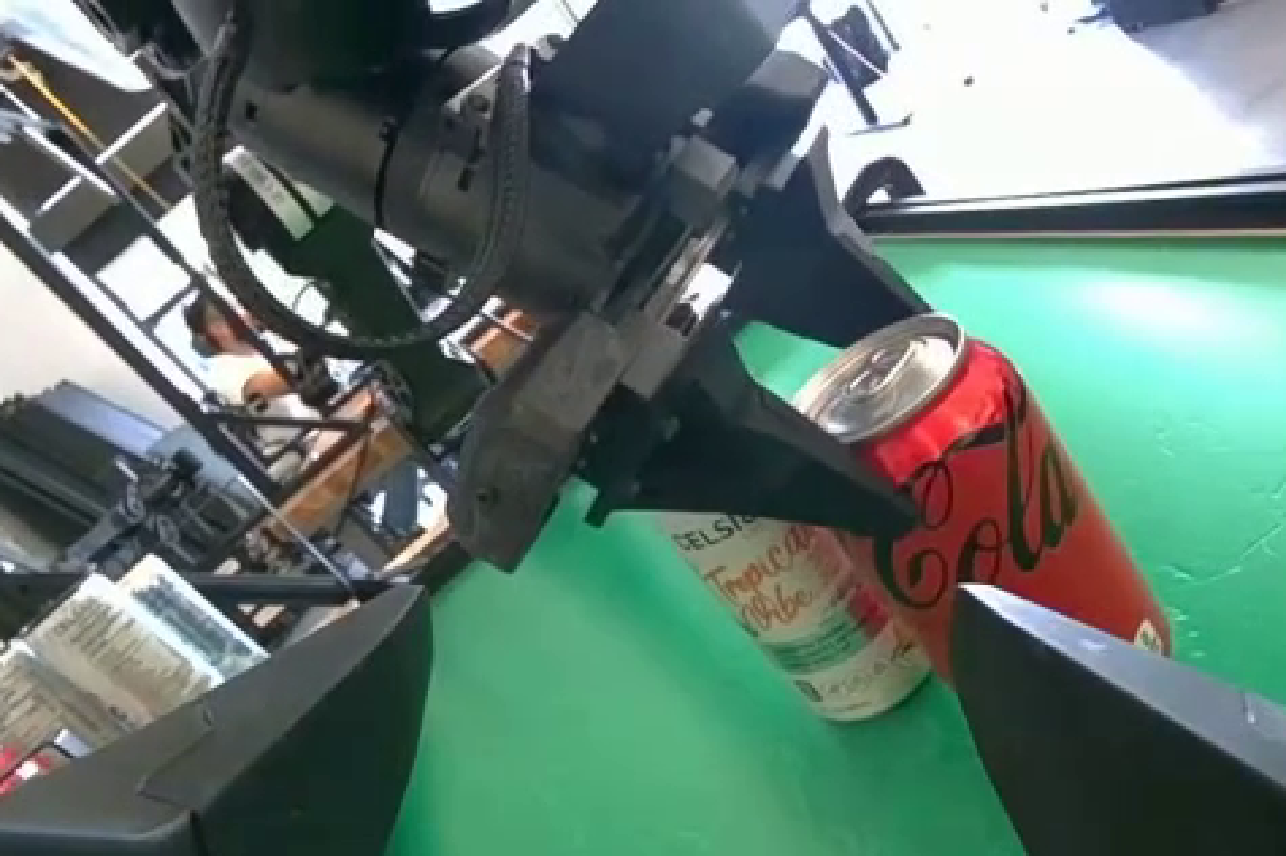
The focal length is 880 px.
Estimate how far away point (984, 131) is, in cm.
315.5
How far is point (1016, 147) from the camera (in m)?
2.826
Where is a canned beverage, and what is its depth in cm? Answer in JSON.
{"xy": [775, 570], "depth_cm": 29.6}
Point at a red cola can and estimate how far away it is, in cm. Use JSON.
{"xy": [919, 394], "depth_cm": 22.0}
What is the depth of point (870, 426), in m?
0.223
